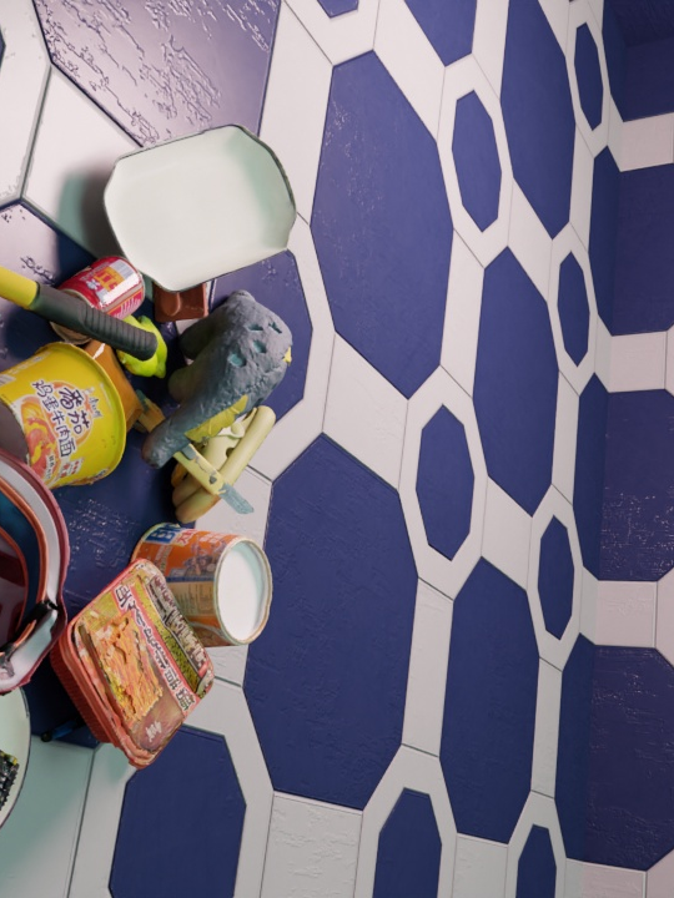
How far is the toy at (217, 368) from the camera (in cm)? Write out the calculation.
Opposite edges: (143, 448), (290, 330)
Actual span ≈ 21.6 cm
Span in pixels = √((290 − 143)² + (448 − 330)²) = 189 px
Focal length ≈ 1150 px
Distance from the camera = focal length × actual span / span in pixels = 1150 × 21.6 / 189 = 131.4 cm
